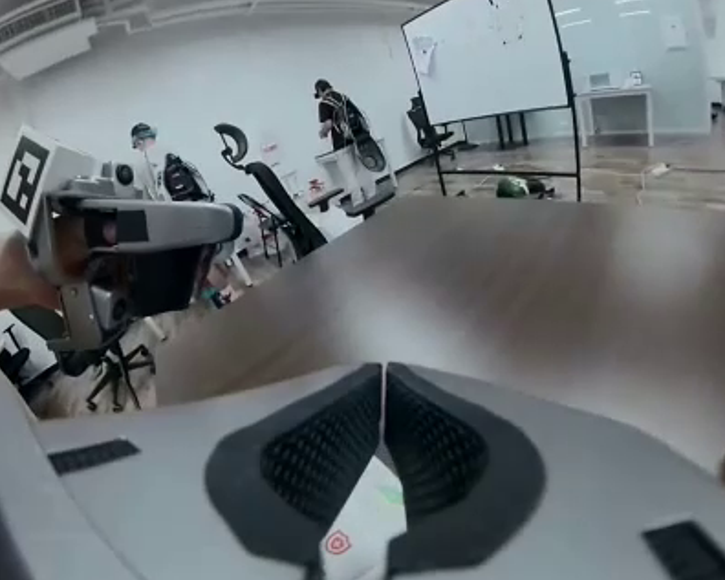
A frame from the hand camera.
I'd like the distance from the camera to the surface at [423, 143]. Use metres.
4.130 m.
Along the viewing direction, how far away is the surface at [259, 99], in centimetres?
272.8 cm.
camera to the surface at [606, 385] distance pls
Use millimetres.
205 mm.
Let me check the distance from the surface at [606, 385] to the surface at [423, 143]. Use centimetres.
474.8 cm.
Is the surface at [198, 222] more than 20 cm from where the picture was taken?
No.
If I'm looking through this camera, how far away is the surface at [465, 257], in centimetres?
45.5 cm.
